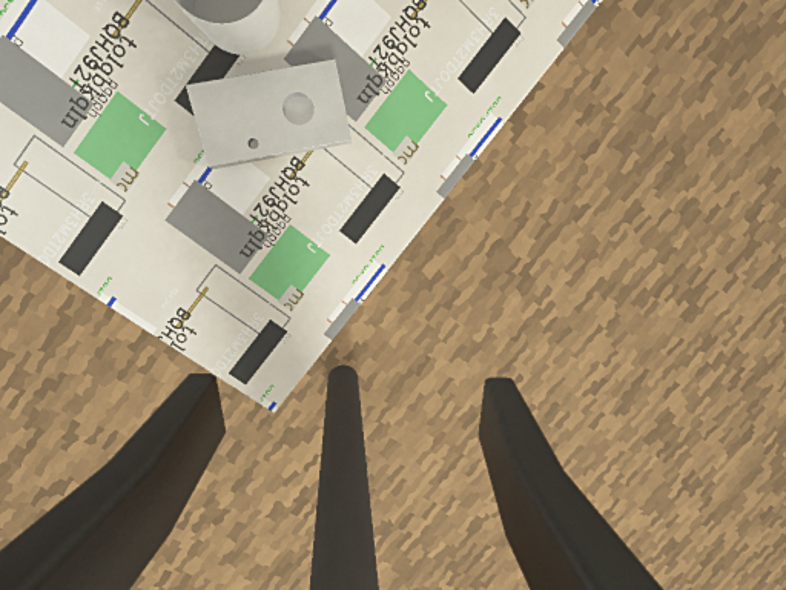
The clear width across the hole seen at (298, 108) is 2.7 centimetres.
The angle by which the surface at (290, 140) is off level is 0°.
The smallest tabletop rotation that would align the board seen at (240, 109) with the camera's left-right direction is 11°.
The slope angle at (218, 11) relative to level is 0°.
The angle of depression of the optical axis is 77°.
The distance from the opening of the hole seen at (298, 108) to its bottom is 1.2 centimetres.
